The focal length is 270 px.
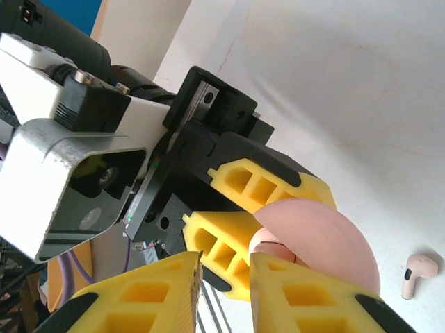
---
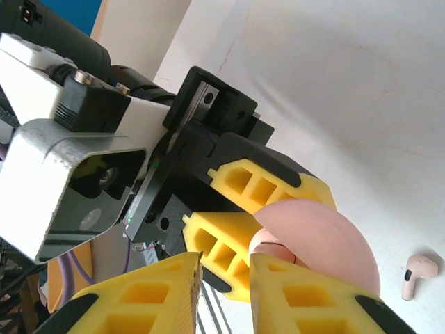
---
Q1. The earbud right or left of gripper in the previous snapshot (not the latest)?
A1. right

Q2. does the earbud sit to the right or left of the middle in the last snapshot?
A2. right

